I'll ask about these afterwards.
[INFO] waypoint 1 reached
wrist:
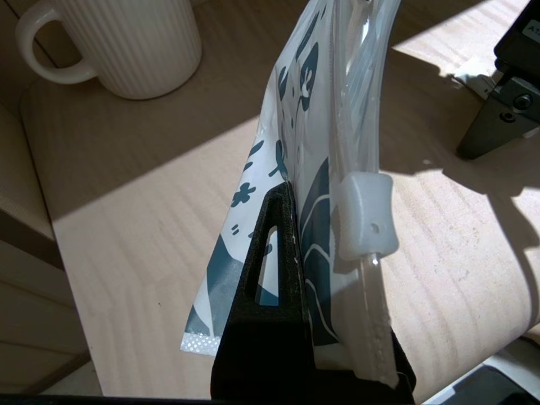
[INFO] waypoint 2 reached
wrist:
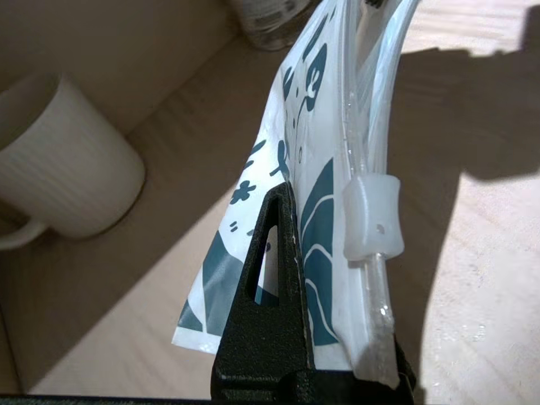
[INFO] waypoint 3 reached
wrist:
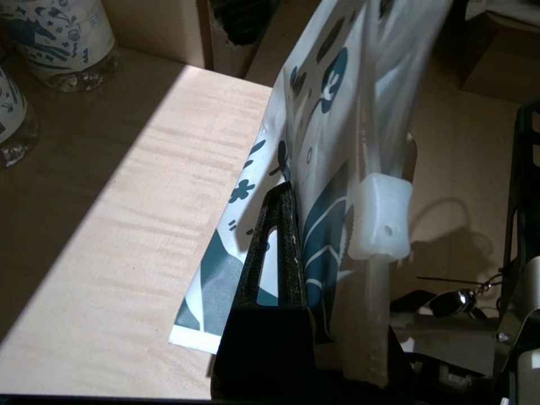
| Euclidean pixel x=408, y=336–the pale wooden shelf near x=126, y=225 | 25 inches |
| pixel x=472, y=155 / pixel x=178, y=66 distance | 49 inches |
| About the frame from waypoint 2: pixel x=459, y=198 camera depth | 8 inches |
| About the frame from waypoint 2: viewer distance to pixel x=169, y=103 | 14 inches |
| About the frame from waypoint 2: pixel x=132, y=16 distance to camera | 12 inches |
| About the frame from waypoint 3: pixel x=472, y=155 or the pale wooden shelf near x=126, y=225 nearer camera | The pale wooden shelf near x=126, y=225 |
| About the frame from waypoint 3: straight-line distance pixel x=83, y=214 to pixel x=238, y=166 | 4 inches |
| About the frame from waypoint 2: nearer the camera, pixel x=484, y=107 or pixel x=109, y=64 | Pixel x=484, y=107 |
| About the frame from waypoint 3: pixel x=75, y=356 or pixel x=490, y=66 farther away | Pixel x=490, y=66 |
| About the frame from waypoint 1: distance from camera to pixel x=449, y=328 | 8 inches |
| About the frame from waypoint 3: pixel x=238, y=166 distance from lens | 11 inches |
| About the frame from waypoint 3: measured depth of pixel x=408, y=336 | 28 inches |
